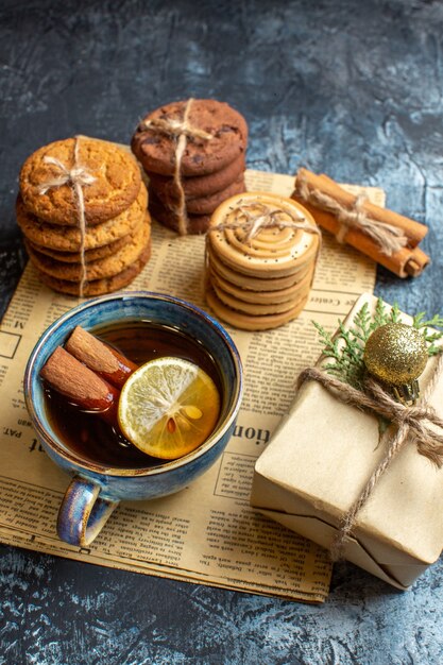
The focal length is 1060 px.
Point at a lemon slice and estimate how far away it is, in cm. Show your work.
Pixel: (168, 407)
Opposite edges: (126, 438), (209, 377)
Size in the image = sqrt((209 - 126)^2 + (438 - 377)^2) = 103 px
Real size: about 4.6 cm
Depth = focal length * real size / size in the image = 1060 * 4.6 / 103 = 47.3 cm
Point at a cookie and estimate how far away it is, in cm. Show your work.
Pixel: (73, 233)
Opposite edges: (23, 234), (142, 219)
Size in the image = sqrt((142 - 23)^2 + (234 - 219)^2) = 120 px
Real size: about 6.0 cm
Depth = focal length * real size / size in the image = 1060 * 6.0 / 120 = 53.0 cm
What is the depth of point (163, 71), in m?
0.696
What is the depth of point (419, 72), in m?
0.695
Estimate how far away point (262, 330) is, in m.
0.558
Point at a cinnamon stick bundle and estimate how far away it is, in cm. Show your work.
Pixel: (363, 224)
Opposite edges: (295, 181), (427, 263)
Size in the image = sqrt((427 - 295)^2 + (263 - 181)^2) = 155 px
Real size: about 8.5 cm
Depth = focal length * real size / size in the image = 1060 * 8.5 / 155 = 58.1 cm
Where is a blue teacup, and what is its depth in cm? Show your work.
Pixel: (129, 480)
Opposite edges: (73, 544), (177, 300)
Size in the image = sqrt((177 - 73)^2 + (544 - 300)^2) = 265 px
Real size: about 11.4 cm
Depth = focal length * real size / size in the image = 1060 * 11.4 / 265 = 45.6 cm
